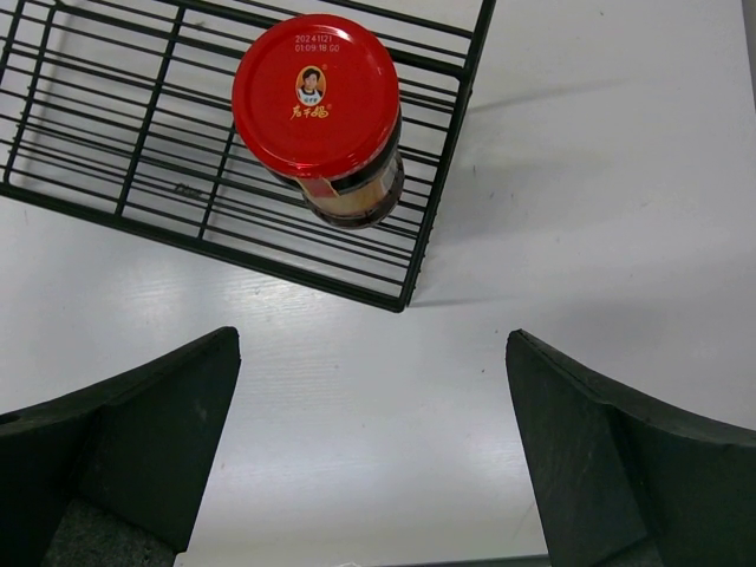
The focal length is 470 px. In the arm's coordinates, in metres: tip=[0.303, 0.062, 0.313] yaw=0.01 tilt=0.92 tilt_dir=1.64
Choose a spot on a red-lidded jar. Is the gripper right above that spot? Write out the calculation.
Red-lidded jar: pixel (317, 95)
Where the gripper would land: (410, 316)
Offset right in the image ≈ -0.024 m
Offset up in the image ≈ 0.092 m
Image right, in the arm's axes = (cos(yaw), sin(yaw)) = (cos(0.01), sin(0.01)) = (1.000, 0.010)
Image up, in the arm's axes = (-sin(yaw), cos(yaw)) = (-0.010, 1.000)
Move = offset right * image right + offset up * image up = -0.024 * (1.000, 0.010) + 0.092 * (-0.010, 1.000) = (-0.025, 0.092) m
New position = tip + move = (0.303, 0.062) + (-0.025, 0.092) = (0.278, 0.154) m
Length of the move = sqrt((-0.025)^2 + 0.092^2) = 0.095 m
Lined up (within 0.02 m)? 0.095 >= 0.02, so no
